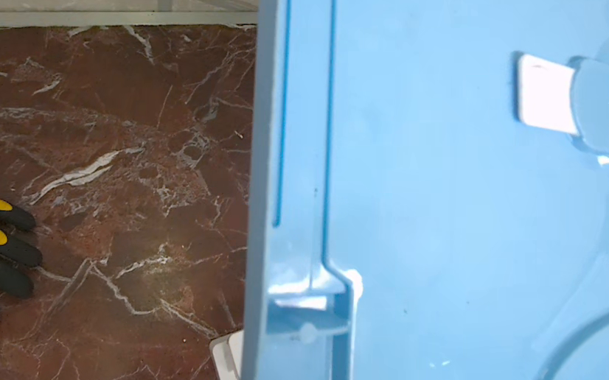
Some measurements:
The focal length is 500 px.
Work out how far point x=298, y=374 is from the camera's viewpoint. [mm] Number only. 112
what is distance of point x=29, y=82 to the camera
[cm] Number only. 52.0
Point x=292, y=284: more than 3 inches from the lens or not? yes
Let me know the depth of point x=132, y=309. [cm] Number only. 46.9
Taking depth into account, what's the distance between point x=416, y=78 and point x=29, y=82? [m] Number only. 0.525
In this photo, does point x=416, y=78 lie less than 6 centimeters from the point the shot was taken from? no
